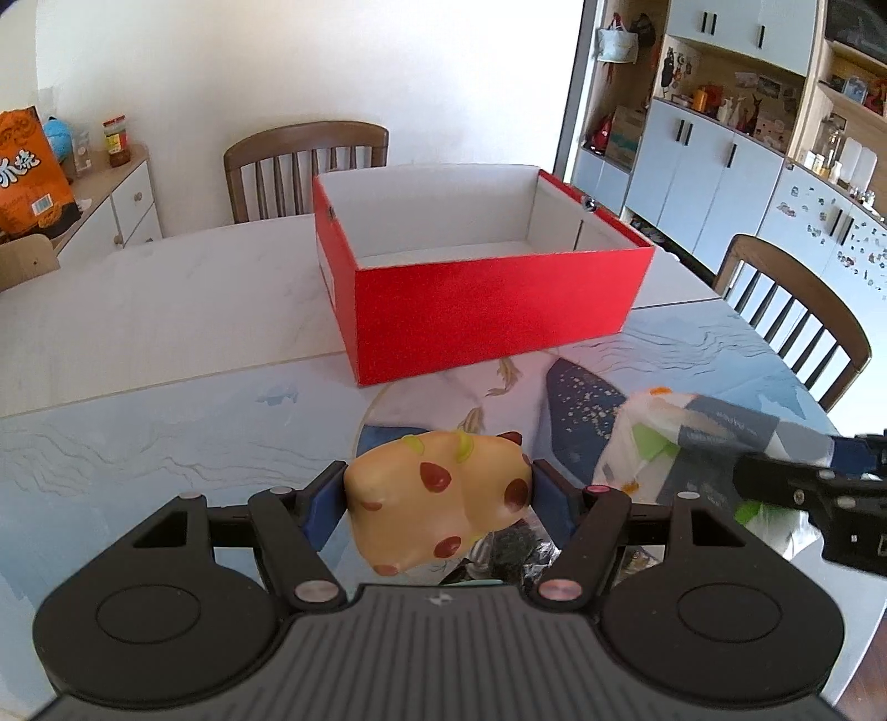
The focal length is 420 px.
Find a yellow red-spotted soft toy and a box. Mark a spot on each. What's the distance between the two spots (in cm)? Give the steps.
Yellow red-spotted soft toy: pixel (426, 497), depth ≈ 12.6 cm
Box: pixel (448, 266), depth ≈ 26.9 cm
Difference across the image ≈ 10.8 cm
Depth difference = 26.9 − 12.6 = 14.3 cm
Total distance = √(difference across the image² + depth difference²) = √(10.8² + 14.3²) = 17.9 cm
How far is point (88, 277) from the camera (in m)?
0.42
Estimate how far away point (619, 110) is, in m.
2.20
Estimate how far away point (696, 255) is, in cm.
199.7
